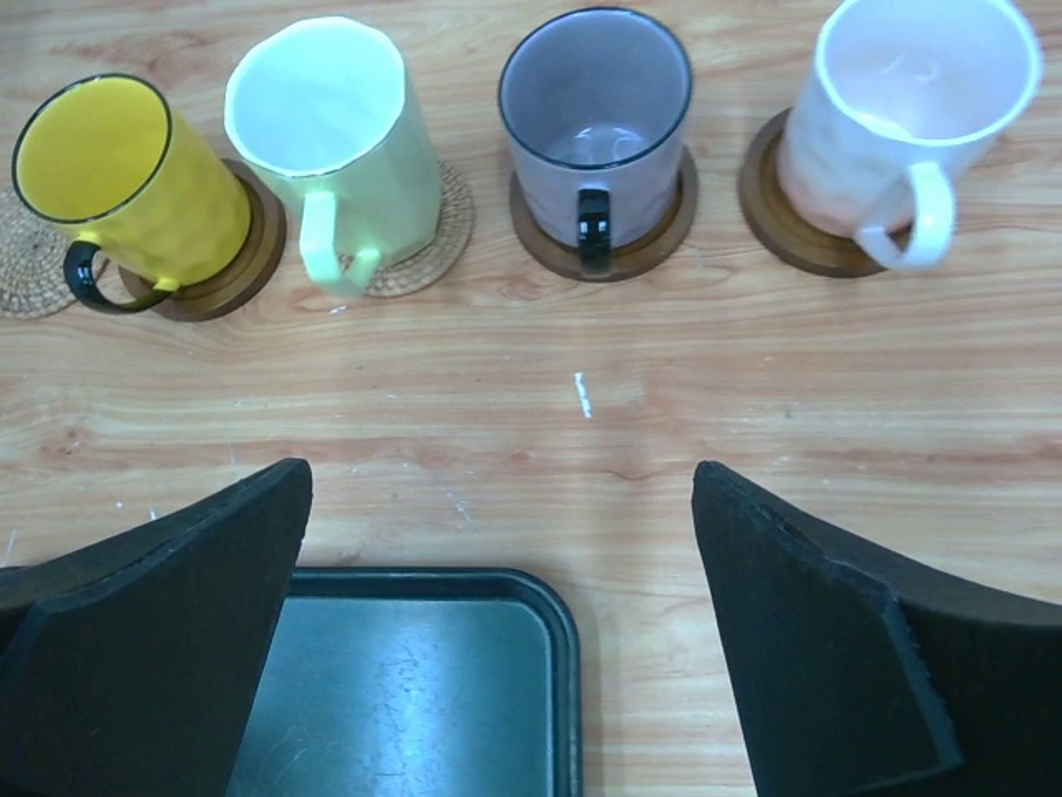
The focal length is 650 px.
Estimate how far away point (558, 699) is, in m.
0.31
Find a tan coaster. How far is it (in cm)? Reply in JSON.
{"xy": [410, 274], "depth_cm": 38.1}
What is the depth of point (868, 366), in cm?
33.8
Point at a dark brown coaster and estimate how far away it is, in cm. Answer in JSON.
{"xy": [636, 258], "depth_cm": 35.9}
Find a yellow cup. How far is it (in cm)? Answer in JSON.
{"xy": [108, 165], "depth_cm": 36.2}
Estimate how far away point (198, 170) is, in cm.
34.1
